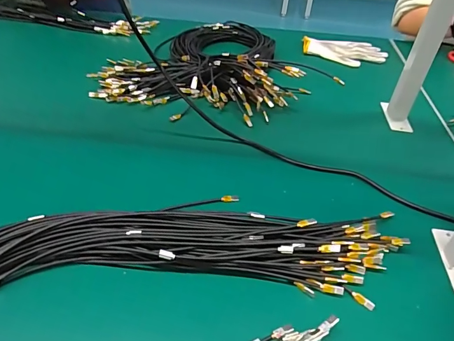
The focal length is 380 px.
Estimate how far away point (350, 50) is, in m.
0.919
